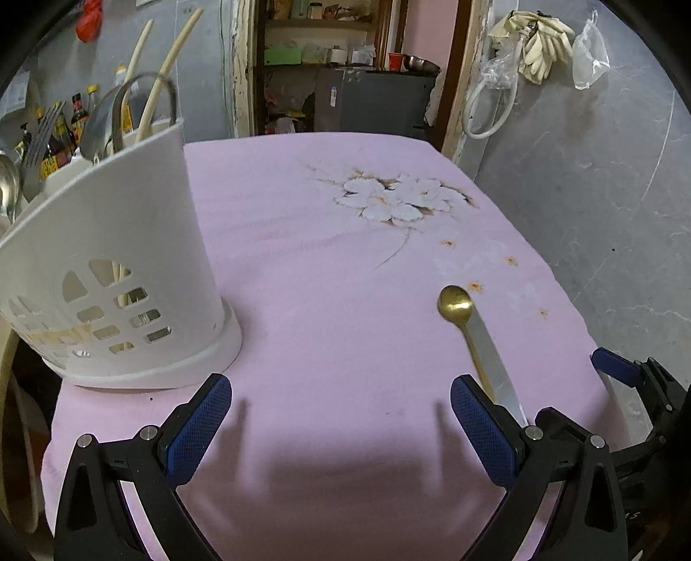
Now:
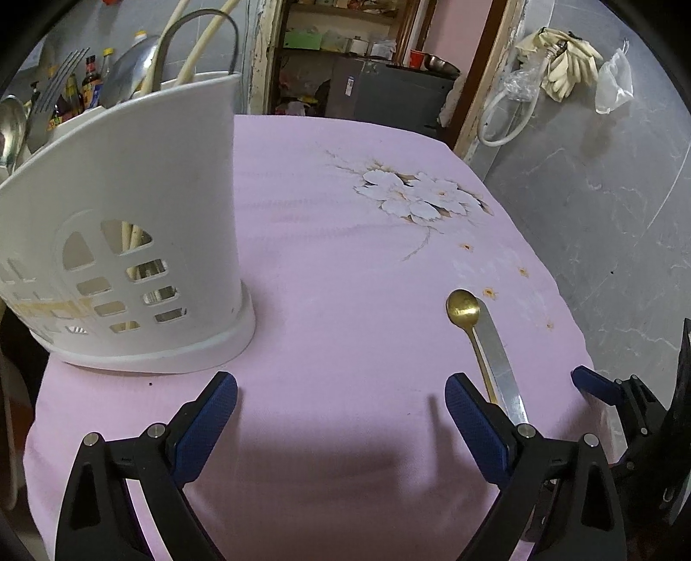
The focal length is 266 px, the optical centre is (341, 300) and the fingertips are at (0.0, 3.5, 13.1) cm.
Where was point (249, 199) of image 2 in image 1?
[233, 222]
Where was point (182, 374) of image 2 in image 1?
[177, 389]
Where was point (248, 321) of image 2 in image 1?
[234, 335]
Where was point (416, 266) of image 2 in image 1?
[396, 268]
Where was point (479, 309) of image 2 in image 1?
[471, 303]
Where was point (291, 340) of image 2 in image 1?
[275, 349]
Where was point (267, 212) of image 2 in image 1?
[249, 232]
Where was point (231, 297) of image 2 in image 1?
[210, 314]
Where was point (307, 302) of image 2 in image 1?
[288, 313]
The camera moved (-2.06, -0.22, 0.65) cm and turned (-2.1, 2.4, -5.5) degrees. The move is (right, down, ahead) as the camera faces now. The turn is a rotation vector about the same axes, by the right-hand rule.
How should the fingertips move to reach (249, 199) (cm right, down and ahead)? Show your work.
Match in image 1: (233, 222)
Lens distortion: small
Without the rotation = (233, 222) rotated by (2.1, -2.4, 5.5) degrees = (227, 199)
Shift in x = 227 - 249 = -22 px
Pixels from centre = 227 - 341 = -114 px
Depth = (focal length * move right - pixels from centre * move ahead) / shift = (266 * (-2.06) - (-114) * 0.65) / (-22) = (-547.96 - (-74.1)) / (-22) = -473.86 / (-22) = 21.5 cm
Right of the camera: about -8.2 cm
Down from the camera: about -9.0 cm
From the fingertips = (right, down, depth) - fingertips = (-8.2, -9.0, 21.5) - (0.0, 3.5, 13.1) = (-8.2, -12.5, 8.4) cm
Is that point where the fingertips would close? no
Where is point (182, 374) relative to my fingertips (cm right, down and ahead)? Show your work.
Match in image 1: (177, 389)
Lens distortion: too large to triangulate
Depth: about 12.0 cm
Right of the camera: about -8.5 cm
Down from the camera: about 4.0 cm
From the fingertips = (right, down, depth) - fingertips = (-8.5, 4.0, 12.0) - (0.0, 3.5, 13.1) = (-8.5, 0.5, -1.1) cm
Is that point where the fingertips would close? no
